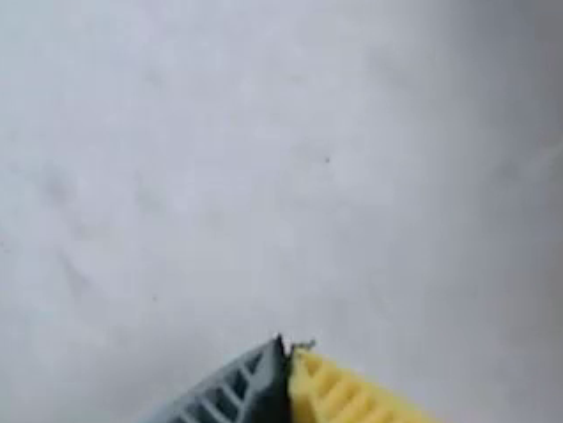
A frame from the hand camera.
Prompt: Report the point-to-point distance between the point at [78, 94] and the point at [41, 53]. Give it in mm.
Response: About 17 millimeters, straight-line.

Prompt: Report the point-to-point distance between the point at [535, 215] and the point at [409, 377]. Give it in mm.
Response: About 42 millimeters, straight-line.

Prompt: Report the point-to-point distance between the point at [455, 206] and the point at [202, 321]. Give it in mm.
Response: About 58 millimeters, straight-line.

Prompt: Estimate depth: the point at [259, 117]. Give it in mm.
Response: The point at [259, 117] sits about 183 millimeters away.

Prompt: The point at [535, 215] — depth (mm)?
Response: Close to 160 millimeters.

